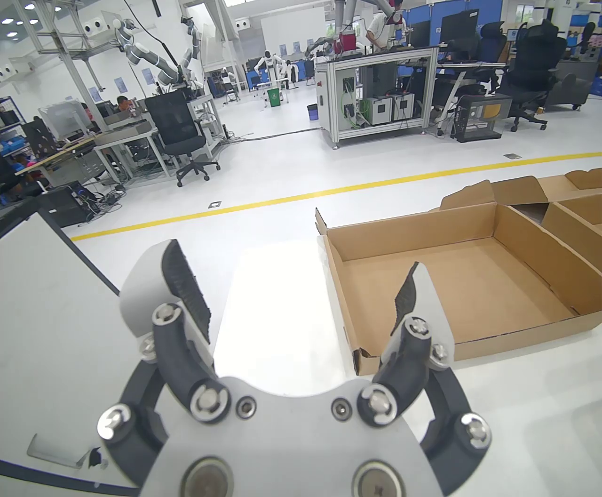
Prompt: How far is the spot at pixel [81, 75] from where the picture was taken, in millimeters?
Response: 3418

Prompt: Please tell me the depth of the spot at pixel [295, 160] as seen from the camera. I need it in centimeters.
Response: 283.9

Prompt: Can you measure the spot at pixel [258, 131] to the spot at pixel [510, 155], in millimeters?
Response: 3756

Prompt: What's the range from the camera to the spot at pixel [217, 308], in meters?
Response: 1.273

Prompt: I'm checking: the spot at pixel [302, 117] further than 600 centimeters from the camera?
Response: no

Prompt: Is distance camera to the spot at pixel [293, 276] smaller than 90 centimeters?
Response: yes

